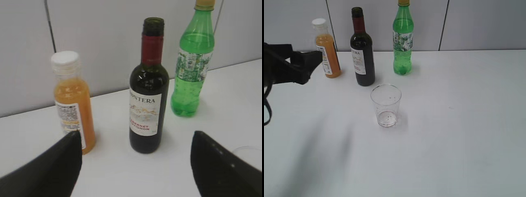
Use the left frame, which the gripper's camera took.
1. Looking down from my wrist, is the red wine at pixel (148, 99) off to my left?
No.
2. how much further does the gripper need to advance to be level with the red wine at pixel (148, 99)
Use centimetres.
13.7
